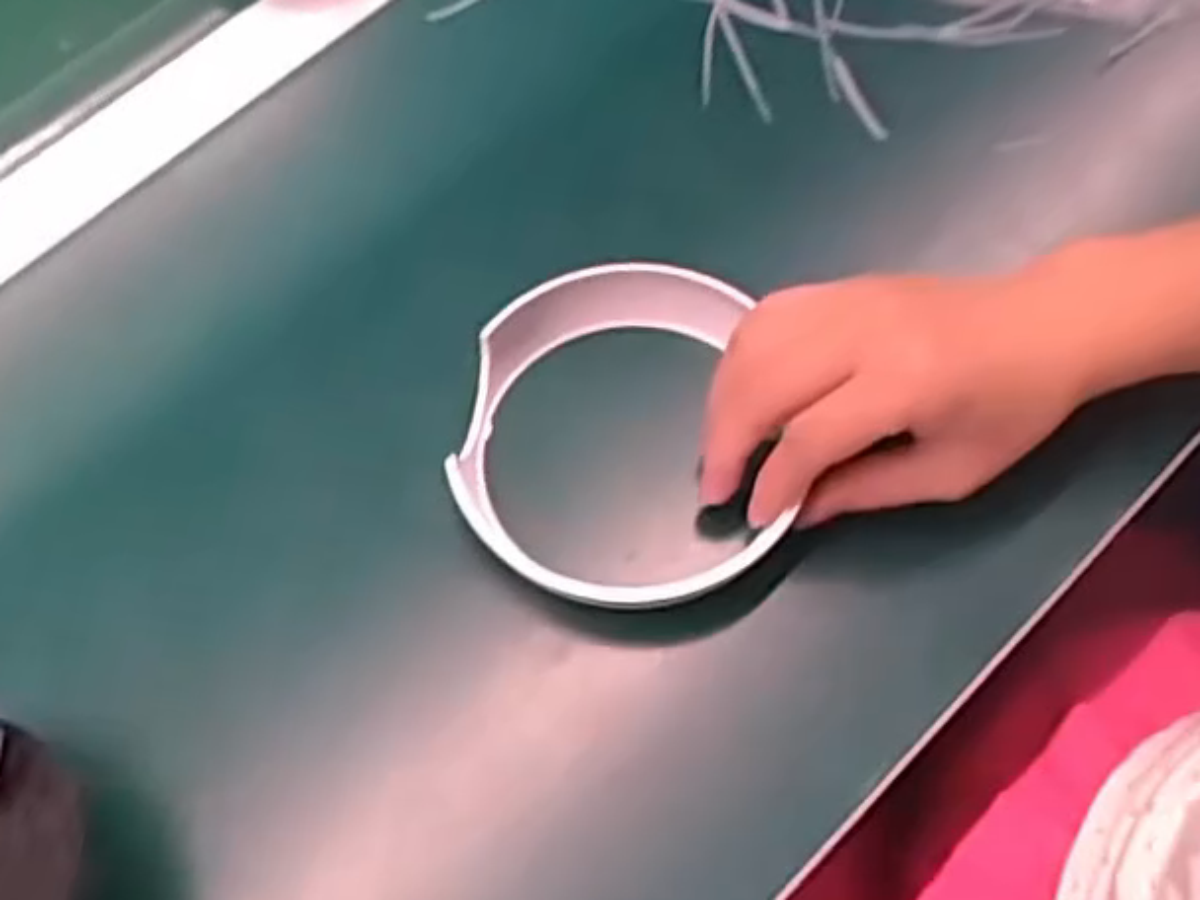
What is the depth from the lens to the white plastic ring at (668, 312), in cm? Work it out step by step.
Edge pixels: (458, 509), (796, 509)
Real span across the view ≈ 11.0 cm
Span in pixels = 796 - 458 = 338 px
Focal length ≈ 1270 px
Distance from the camera = focal length · real span / span in pixels = 1270 · 11.0 / 338 = 41.3 cm
